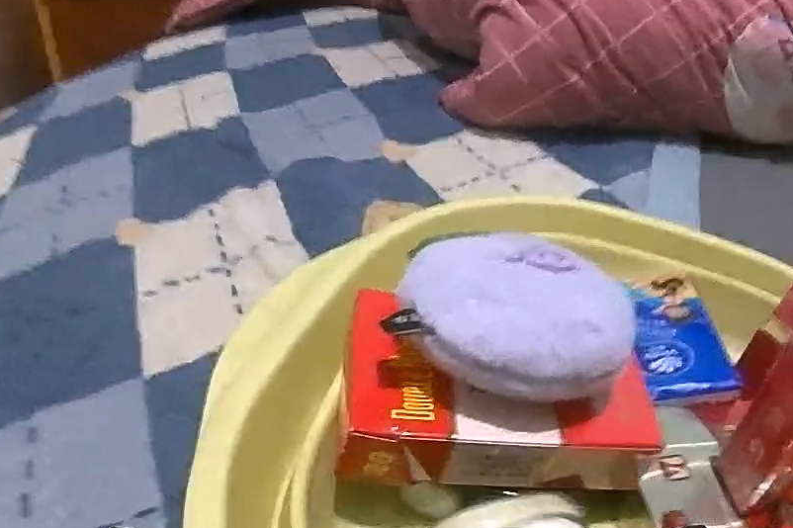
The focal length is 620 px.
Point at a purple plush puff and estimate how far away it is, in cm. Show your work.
Position in the image: (515, 313)
Edges: (407, 265), (624, 368)
Apparent size = sqrt((624 - 407)**2 + (368 - 265)**2) = 240 px
Physical size ~ 8.1 cm
Depth = focal length * physical size / apparent size = 620 * 8.1 / 240 = 20.9 cm
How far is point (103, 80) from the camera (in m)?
0.600
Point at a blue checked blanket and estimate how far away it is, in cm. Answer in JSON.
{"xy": [6, 274], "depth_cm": 34.7}
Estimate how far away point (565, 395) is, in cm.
19.9
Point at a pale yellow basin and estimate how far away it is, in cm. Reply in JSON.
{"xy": [243, 472], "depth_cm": 20.7}
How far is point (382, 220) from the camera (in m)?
0.385
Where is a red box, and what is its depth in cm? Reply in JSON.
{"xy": [490, 427], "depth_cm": 20.3}
